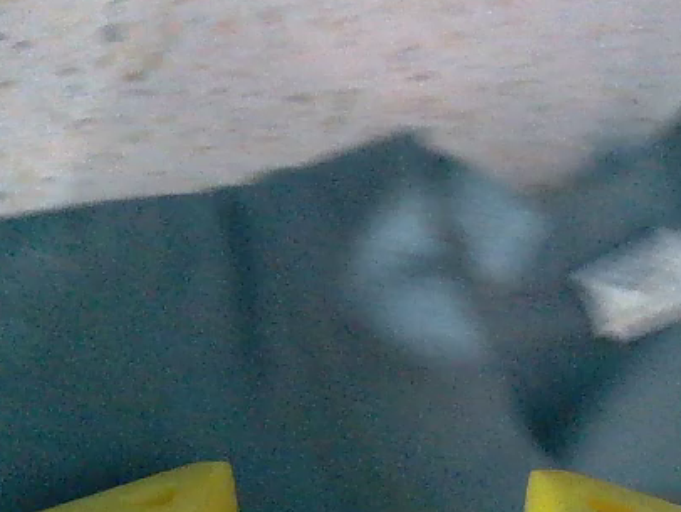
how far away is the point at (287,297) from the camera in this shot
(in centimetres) roughly 10.4 cm
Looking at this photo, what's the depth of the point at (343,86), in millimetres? roughly 165 mm
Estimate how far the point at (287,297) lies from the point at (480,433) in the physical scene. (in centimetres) roughly 4.2 cm
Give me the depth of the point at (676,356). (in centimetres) roughly 13.6 cm
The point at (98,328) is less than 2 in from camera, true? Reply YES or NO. NO
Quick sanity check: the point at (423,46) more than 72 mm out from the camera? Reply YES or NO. YES
